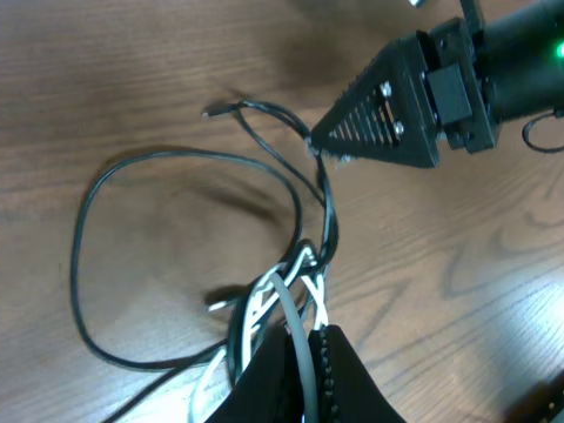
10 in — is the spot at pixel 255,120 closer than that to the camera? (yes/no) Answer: No.
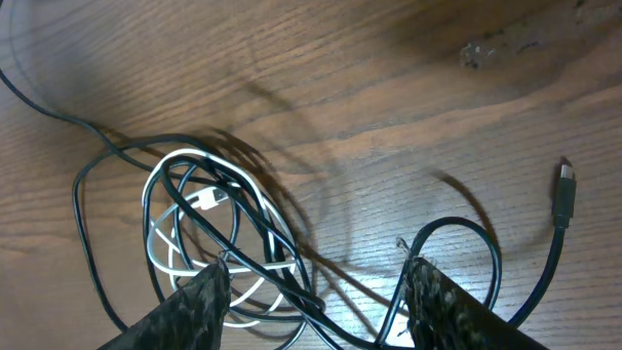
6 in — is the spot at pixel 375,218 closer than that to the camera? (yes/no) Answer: No.
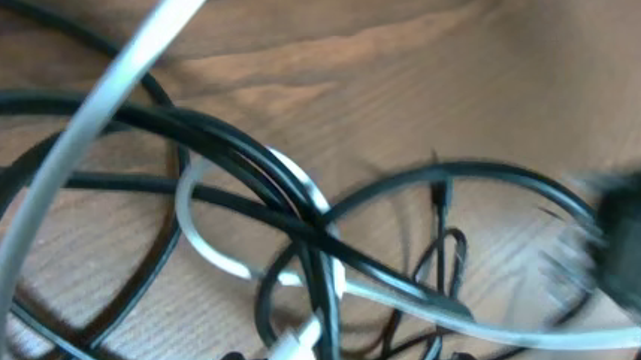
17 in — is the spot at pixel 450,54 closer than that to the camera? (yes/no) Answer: Yes.
